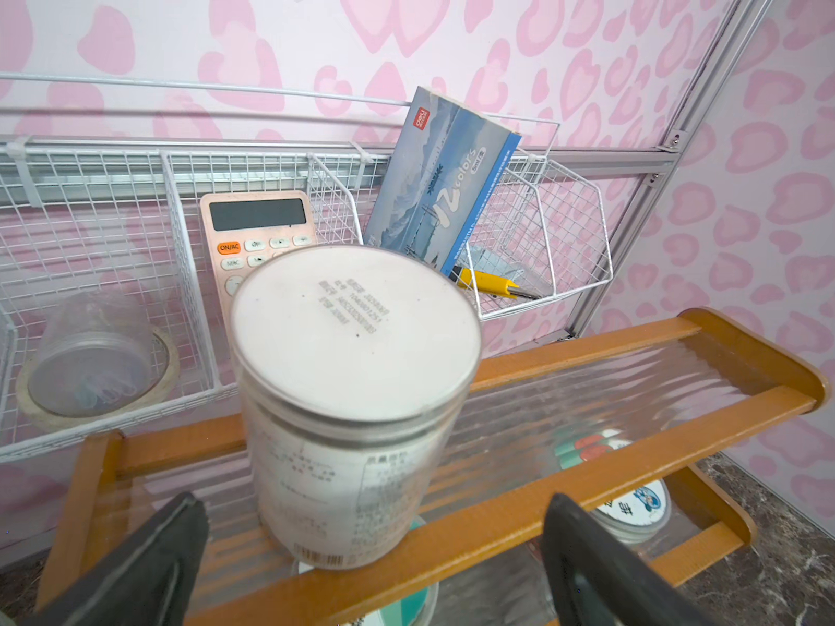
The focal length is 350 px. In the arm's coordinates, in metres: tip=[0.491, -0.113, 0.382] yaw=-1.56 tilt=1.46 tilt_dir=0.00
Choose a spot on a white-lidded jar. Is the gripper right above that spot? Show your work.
White-lidded jar: at (356, 342)
Spot straight below the gripper: (356, 618)
Offset right in the picture ≈ -0.007 m
Offset up in the picture ≈ 0.031 m
Picture right, in the arm's axes = (cos(yaw), sin(yaw)) = (cos(-1.56), sin(-1.56)) = (0.011, -1.000)
Picture up, in the arm's axes = (-sin(yaw), cos(yaw)) = (1.000, 0.011)
Move = offset right × picture right + offset up × picture up = -0.007 × (0.011, -1.000) + 0.031 × (1.000, 0.011) = (0.031, 0.007) m
New position = tip + move = (0.491, -0.113) + (0.031, 0.007) = (0.522, -0.106) m
Length of the move = √(0.031² + 0.007²) = 0.032 m
Lined up (within 0.02 m)? 0.032 ≥ 0.02, so no
